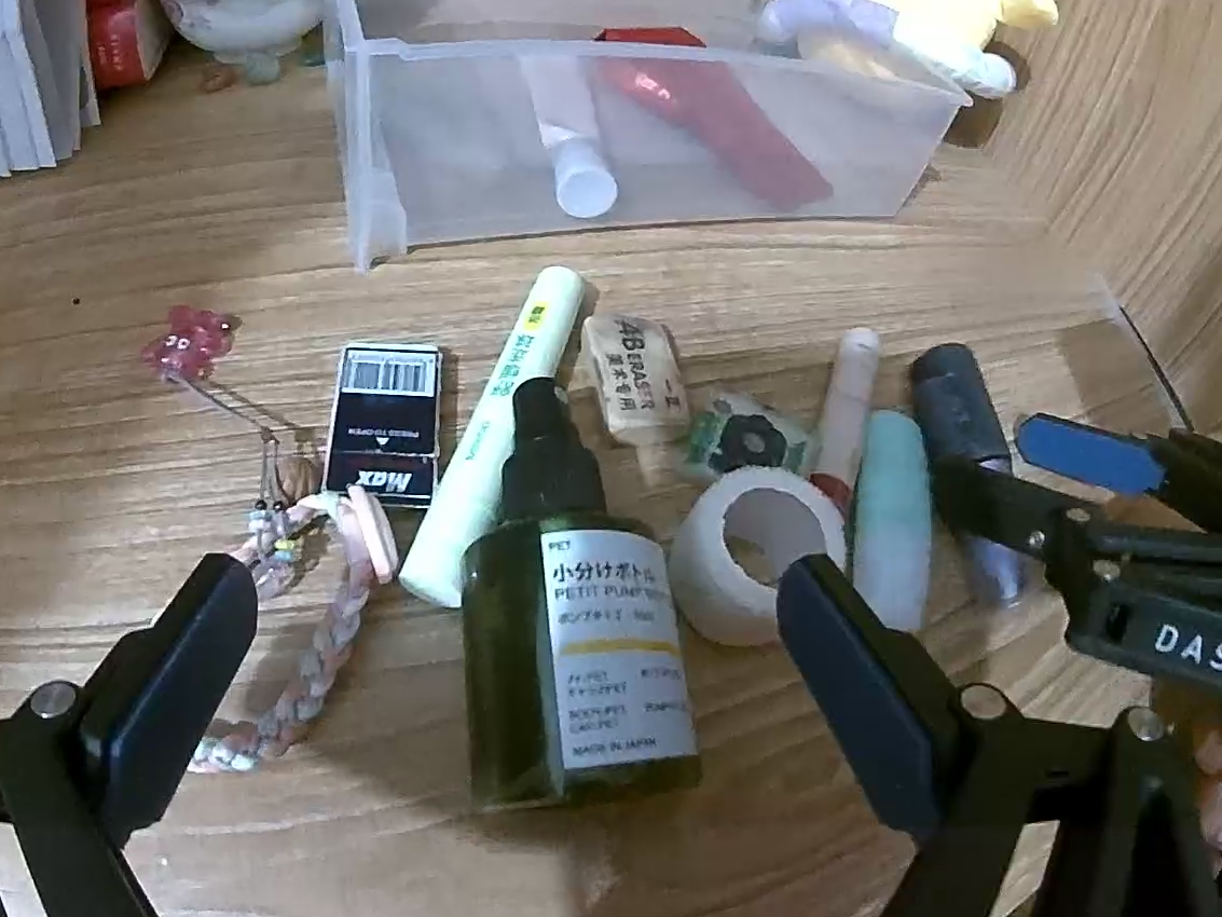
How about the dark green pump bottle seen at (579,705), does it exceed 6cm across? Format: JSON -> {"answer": false}
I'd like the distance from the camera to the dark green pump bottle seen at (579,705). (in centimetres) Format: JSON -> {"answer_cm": 9.5}
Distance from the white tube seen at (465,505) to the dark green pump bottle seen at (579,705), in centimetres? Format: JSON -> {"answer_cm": 5.9}
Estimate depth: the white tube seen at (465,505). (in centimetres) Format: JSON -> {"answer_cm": 14.5}
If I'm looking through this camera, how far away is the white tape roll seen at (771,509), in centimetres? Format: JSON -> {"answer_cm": 15.0}
